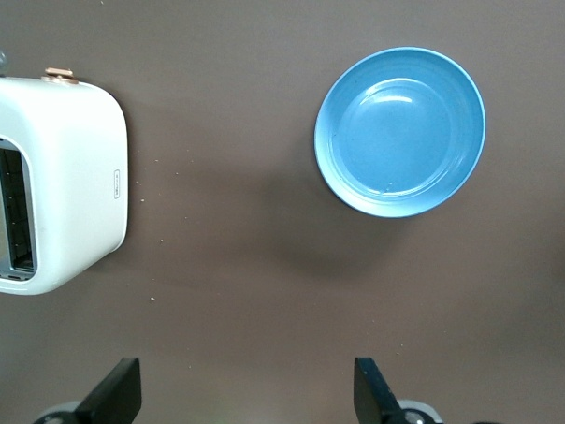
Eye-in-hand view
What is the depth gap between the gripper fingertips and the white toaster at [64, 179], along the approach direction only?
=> 20.6 centimetres
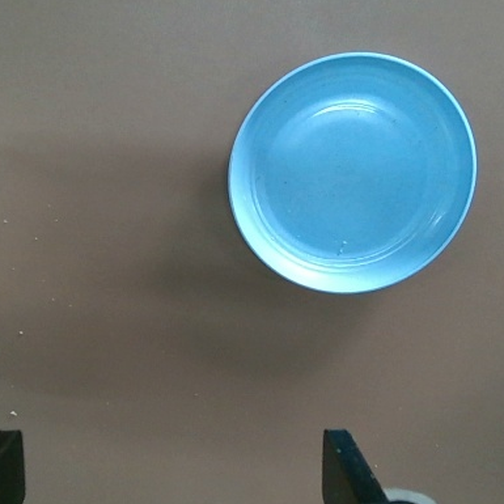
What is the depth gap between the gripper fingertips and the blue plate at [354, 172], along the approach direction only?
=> 27.8 centimetres
